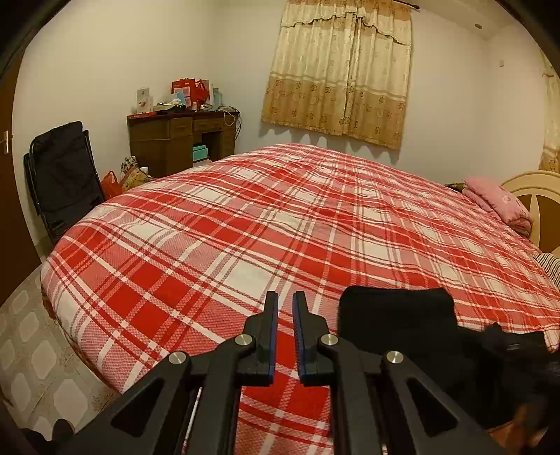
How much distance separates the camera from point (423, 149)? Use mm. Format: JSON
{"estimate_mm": 1738}

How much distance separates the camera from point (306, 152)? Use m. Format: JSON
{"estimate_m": 1.059}

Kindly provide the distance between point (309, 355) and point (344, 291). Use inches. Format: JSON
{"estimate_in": 6.8}

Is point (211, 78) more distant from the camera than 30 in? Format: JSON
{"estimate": true}

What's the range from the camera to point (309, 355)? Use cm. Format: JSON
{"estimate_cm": 7.4}

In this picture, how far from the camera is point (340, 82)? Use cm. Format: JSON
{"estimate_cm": 163.8}

